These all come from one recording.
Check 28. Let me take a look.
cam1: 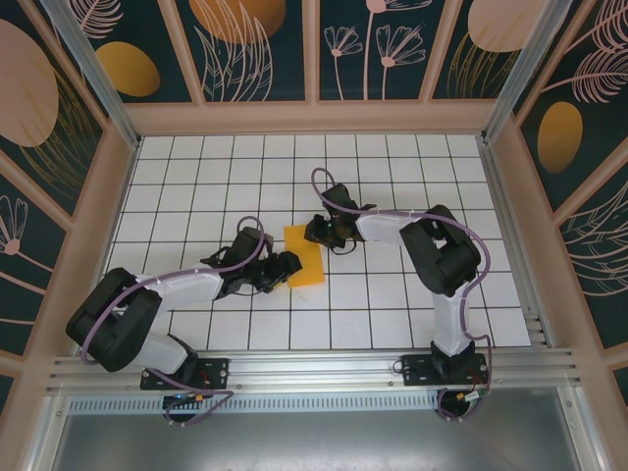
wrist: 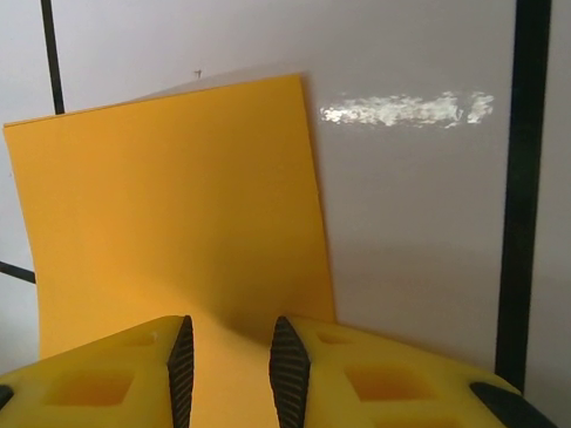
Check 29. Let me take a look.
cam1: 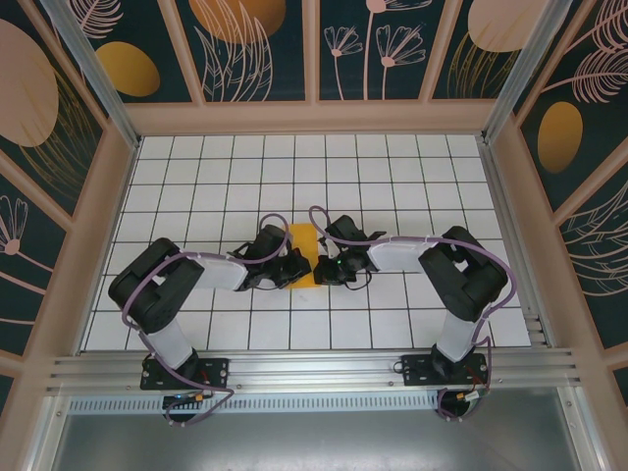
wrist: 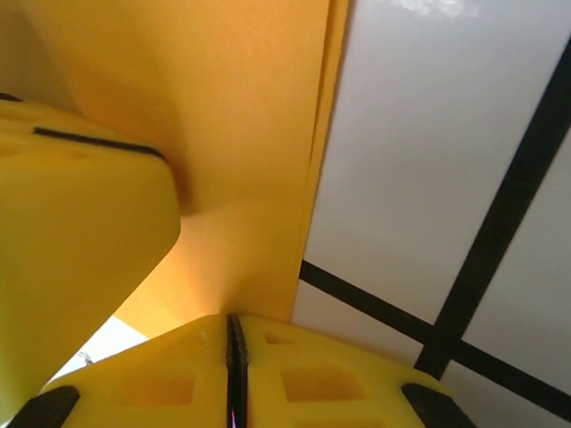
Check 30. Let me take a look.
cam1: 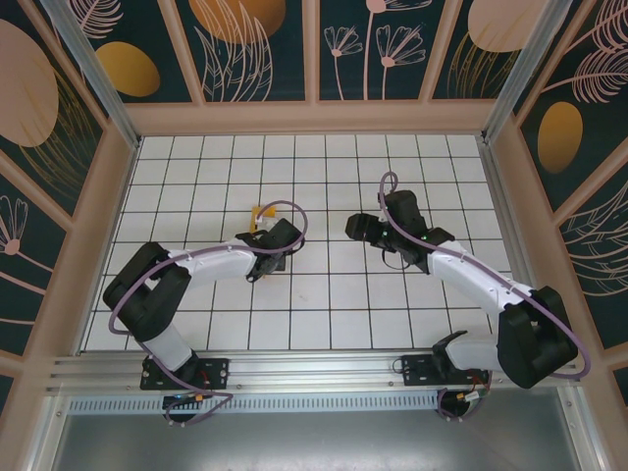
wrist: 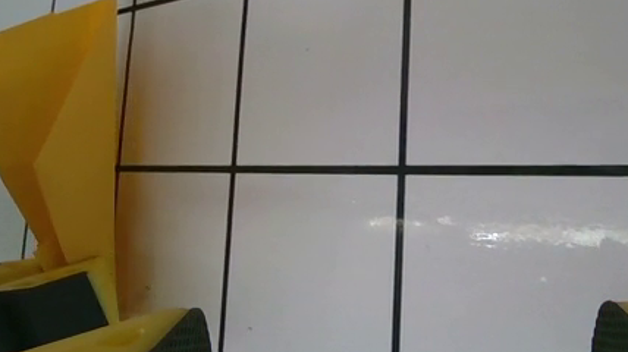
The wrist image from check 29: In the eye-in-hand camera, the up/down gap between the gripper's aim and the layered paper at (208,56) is 5.5 centimeters up.
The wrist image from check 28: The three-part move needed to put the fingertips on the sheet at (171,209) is 1.5 centimeters to the left, 1.9 centimeters up and 1.9 centimeters forward.
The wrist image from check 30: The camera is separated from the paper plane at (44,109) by 30.3 centimeters.
